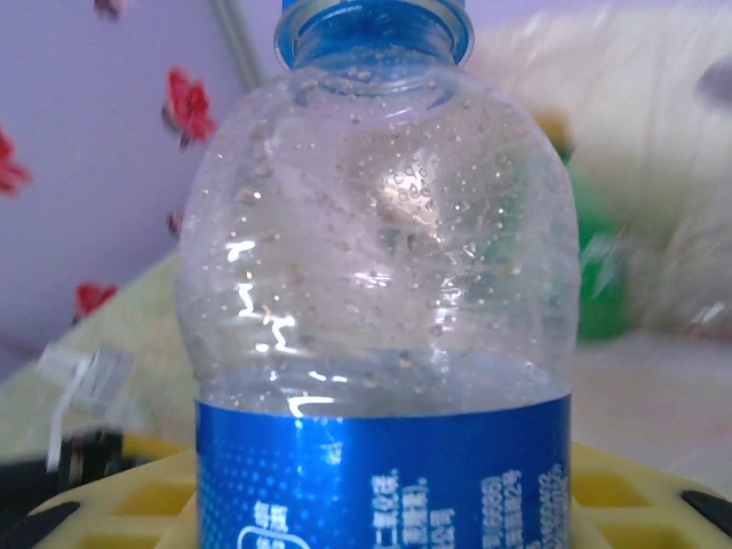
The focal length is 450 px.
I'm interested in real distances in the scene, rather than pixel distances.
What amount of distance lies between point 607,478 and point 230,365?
0.060m

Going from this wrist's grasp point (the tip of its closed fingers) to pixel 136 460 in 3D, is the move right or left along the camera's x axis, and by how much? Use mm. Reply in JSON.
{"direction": "left", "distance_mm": 186}

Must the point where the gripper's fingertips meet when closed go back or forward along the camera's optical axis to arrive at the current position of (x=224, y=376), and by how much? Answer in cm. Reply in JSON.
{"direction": "back", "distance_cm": 2.9}

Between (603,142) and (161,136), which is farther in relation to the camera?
(161,136)

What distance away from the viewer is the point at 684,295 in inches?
13.38

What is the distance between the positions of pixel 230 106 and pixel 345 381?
0.776 metres

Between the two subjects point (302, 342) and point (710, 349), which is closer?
point (302, 342)

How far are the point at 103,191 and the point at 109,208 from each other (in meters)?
0.028

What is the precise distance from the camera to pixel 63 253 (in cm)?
63.3

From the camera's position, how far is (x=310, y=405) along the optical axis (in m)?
0.057

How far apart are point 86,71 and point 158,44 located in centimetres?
10.6

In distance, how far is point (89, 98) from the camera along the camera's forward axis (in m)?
0.585

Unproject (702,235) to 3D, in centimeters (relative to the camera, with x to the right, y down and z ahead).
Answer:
(23.7, -2.9, 31.3)

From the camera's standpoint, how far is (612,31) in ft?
0.913

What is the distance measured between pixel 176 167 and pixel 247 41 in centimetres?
22.7

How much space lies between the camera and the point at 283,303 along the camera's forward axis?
0.214 ft

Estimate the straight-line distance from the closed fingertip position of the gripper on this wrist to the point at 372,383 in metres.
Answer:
0.040

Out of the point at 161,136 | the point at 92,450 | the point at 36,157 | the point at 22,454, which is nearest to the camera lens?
the point at 92,450

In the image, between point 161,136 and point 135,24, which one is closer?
point 135,24

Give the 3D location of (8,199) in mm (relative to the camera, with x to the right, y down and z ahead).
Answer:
(-459, -96, 561)

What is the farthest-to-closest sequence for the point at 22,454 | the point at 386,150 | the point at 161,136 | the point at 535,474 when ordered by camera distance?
the point at 161,136
the point at 22,454
the point at 386,150
the point at 535,474

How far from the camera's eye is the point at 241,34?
26.84 inches

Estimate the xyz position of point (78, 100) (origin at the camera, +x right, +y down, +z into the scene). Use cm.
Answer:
(-38.1, -23.0, 57.7)

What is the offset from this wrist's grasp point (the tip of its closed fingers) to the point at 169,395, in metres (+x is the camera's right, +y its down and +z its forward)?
(-0.230, 0.101, 0.415)

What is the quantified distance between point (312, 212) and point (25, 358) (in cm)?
77.1

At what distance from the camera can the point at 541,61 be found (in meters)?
0.295

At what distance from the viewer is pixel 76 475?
0.286 meters
